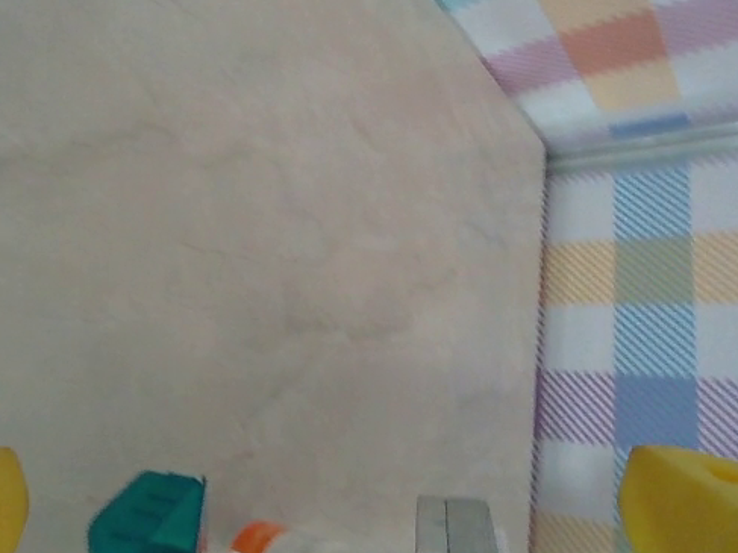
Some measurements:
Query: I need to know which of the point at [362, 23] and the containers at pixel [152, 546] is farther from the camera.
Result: The point at [362, 23]
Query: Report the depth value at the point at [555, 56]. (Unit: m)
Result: 0.654 meters
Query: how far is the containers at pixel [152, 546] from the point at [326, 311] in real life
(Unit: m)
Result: 0.248 meters
